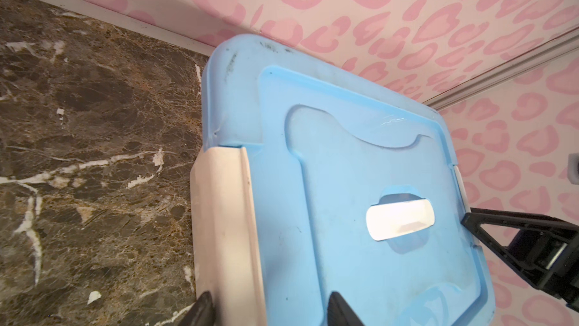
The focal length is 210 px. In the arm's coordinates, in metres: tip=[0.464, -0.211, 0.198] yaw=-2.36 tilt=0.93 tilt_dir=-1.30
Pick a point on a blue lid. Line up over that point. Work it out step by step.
Blue lid: at (345, 146)
Going straight down, the gripper lands at: (266, 304)
Offset right in the image: about 0.068 m
Offset up in the image: about 0.091 m
Image right, in the arm's axes = (cos(yaw), sin(yaw)) = (cos(-2.36), sin(-2.36)) = (-0.710, -0.704)
Image up, in the arm's axes = (-sin(yaw), cos(yaw)) = (0.704, -0.710)
Move = offset right * image right + offset up * image up = 0.068 * (-0.710, -0.704) + 0.091 * (0.704, -0.710) = (0.016, -0.112) m
New position = tip + move = (0.464, -0.211) + (0.016, -0.112) = (0.480, -0.323) m
Distance to move = sqrt(0.016^2 + (-0.112)^2) = 0.113 m
Lined up before the move (within 0.02 m)? 0.113 >= 0.02, so no
